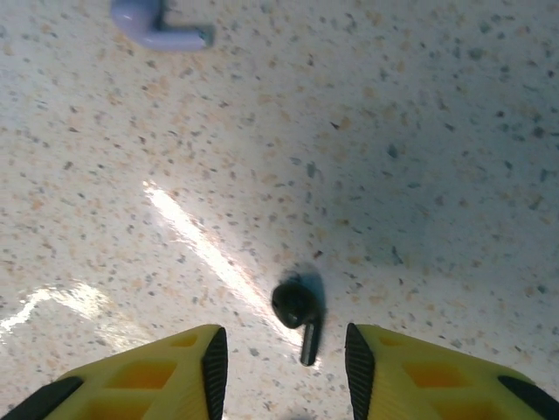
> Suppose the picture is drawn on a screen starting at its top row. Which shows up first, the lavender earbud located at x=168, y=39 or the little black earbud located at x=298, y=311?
the lavender earbud
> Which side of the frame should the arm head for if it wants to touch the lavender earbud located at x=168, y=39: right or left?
left
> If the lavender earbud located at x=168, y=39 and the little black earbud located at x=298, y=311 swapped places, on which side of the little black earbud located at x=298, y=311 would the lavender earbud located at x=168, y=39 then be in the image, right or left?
right
